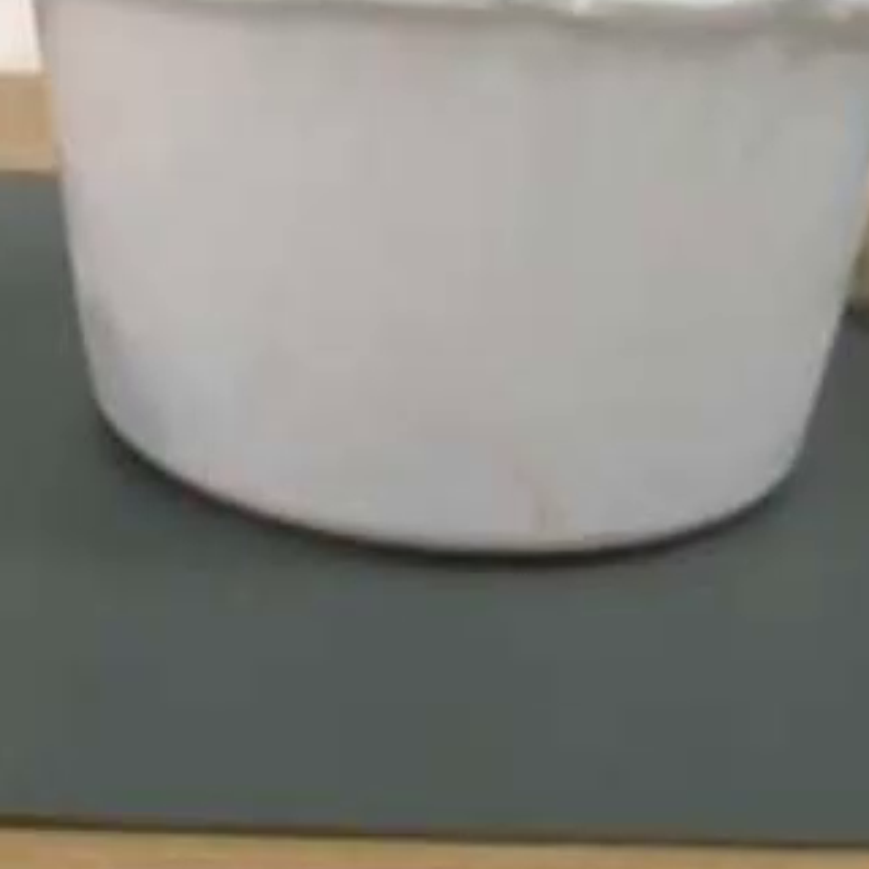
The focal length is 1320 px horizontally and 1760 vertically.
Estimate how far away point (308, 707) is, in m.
0.258
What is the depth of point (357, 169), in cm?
25.4
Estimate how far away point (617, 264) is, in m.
0.266
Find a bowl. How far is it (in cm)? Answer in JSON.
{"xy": [490, 229], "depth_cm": 25.8}
